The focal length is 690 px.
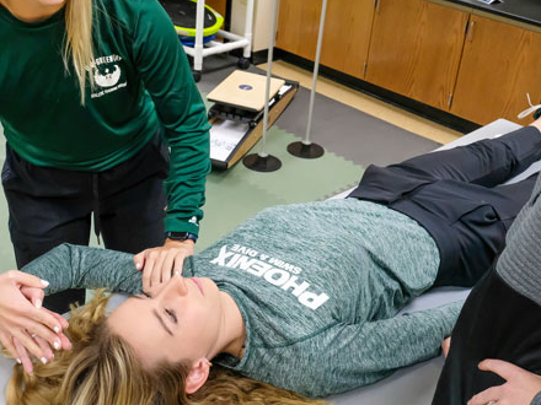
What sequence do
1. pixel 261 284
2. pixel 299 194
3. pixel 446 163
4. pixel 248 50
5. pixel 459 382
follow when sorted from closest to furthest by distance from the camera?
pixel 459 382 < pixel 261 284 < pixel 446 163 < pixel 299 194 < pixel 248 50

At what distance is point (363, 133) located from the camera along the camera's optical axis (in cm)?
387

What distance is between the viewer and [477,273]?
75.0 inches

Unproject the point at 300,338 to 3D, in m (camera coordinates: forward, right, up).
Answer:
(1.40, 0.06, -0.27)

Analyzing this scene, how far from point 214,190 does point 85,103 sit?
1725 mm

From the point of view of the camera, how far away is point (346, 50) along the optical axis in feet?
14.2

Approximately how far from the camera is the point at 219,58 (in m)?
4.70

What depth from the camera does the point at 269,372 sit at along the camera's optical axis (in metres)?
1.39

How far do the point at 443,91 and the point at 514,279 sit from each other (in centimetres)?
312

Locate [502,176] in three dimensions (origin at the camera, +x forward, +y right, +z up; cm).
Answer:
(235, 79, 9)

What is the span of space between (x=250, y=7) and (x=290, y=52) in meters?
0.43

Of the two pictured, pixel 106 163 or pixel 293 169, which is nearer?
pixel 106 163

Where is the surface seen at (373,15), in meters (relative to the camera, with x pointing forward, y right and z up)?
(4.08, 0.62, 1.13)

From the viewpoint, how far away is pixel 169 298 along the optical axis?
1.36m

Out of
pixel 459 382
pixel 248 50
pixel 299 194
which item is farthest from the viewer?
pixel 248 50

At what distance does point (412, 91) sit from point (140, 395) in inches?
125

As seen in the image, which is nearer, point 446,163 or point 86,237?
point 86,237

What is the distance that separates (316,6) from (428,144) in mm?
1238

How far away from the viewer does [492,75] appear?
3.66m

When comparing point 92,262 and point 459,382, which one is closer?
point 459,382

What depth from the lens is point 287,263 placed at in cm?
156

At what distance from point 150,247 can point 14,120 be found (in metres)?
0.49

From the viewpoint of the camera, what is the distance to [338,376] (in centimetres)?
140
